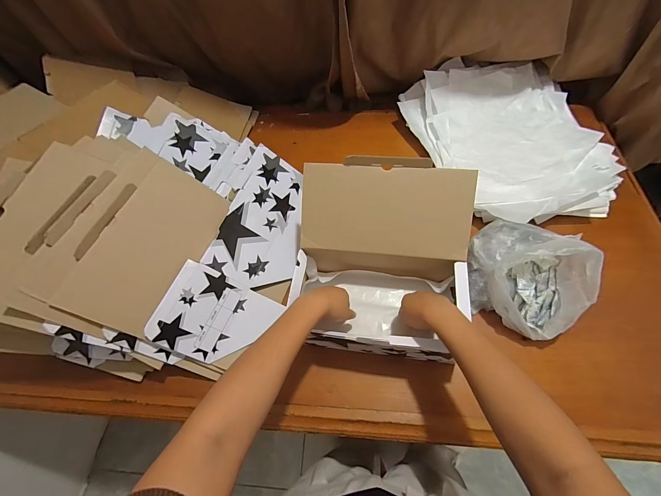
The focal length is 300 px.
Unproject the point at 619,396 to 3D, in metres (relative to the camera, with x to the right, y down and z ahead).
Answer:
(0.448, 0.231, 0.466)

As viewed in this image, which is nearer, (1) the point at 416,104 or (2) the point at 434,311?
(2) the point at 434,311

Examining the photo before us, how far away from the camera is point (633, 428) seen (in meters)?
0.446

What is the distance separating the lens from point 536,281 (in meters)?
0.504

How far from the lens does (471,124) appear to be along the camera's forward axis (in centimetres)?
72.2

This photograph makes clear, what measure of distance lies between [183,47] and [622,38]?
3.269ft

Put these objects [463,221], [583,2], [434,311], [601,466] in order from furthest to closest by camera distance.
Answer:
[583,2] → [463,221] → [434,311] → [601,466]

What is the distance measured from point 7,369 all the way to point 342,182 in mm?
713

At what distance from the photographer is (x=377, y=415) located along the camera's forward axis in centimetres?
48.2

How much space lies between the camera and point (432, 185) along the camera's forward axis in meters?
0.482

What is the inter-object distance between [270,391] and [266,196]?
395 millimetres

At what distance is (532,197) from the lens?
601 mm

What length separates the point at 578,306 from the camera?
46.5cm

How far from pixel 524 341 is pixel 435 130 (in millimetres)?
494

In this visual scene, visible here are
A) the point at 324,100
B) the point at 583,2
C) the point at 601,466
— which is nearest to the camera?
the point at 601,466

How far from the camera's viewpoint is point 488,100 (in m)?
0.745

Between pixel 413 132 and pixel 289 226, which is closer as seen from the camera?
pixel 289 226

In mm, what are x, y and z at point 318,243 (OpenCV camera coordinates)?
(-22, -8, 536)

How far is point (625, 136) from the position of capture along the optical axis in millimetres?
710

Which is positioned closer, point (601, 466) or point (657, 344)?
point (601, 466)

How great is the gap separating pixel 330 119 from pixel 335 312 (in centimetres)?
61.9

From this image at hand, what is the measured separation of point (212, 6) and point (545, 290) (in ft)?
2.890

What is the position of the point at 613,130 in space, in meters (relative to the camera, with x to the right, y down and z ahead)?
(0.686, -0.284, 0.728)
